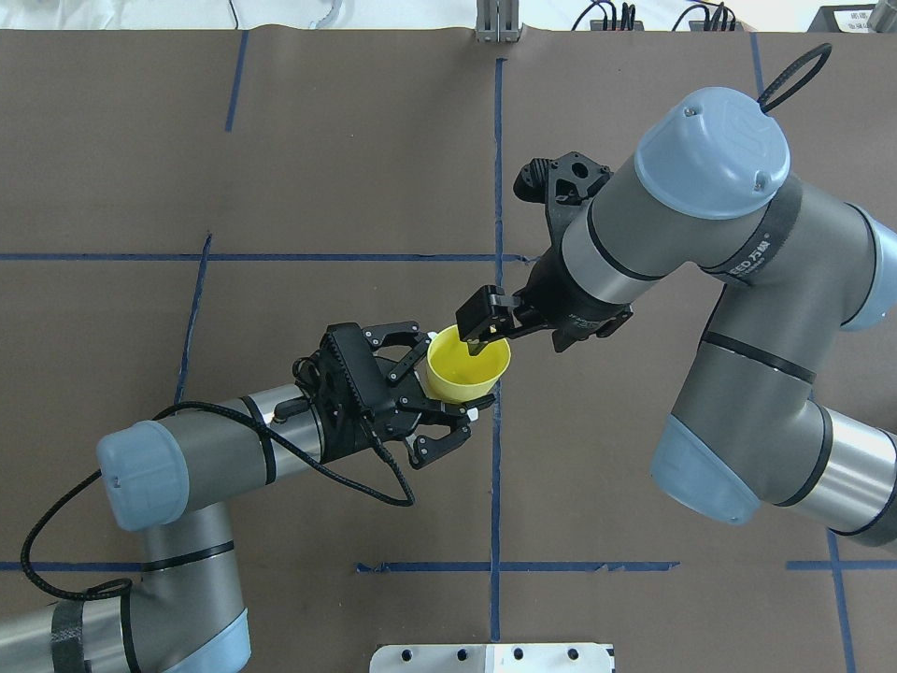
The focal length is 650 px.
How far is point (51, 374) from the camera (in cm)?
83.1
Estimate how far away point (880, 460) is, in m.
0.418
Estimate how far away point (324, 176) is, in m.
0.937
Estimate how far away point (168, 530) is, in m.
0.549
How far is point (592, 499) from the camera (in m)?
0.786
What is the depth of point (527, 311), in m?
0.533
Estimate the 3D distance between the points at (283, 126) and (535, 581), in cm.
73.4
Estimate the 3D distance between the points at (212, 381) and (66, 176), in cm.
40.1
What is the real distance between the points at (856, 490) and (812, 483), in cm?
2.8
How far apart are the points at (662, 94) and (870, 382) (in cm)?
51.0
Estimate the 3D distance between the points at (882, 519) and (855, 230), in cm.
18.5
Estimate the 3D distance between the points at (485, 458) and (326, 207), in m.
0.424
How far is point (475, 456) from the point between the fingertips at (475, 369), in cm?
17.5
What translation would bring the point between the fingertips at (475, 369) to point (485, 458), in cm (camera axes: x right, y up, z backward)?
0.5, -11.5, -13.3
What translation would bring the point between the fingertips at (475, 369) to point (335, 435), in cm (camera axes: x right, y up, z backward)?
-10.5, -4.6, 13.7
